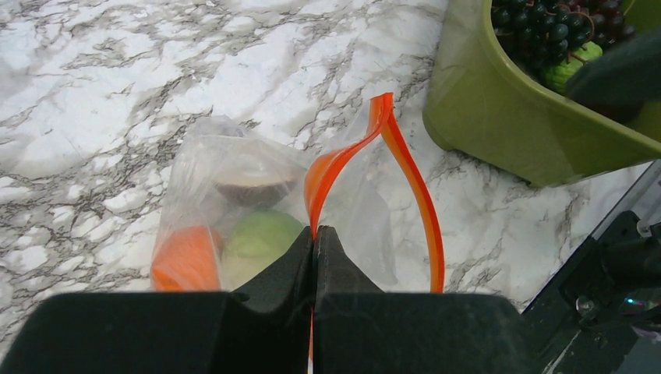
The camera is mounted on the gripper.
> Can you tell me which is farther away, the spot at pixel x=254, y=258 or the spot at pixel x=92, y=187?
The more distant is the spot at pixel x=92, y=187.
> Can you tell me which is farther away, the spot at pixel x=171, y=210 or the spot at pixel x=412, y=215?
The more distant is the spot at pixel x=412, y=215.
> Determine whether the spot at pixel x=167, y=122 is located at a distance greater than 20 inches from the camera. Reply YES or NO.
NO
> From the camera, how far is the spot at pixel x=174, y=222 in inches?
13.1 inches or so.
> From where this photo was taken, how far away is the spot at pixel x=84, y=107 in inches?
I'd estimate 14.2 inches.
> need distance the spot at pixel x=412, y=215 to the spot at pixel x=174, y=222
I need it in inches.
About 10.6 inches apart.
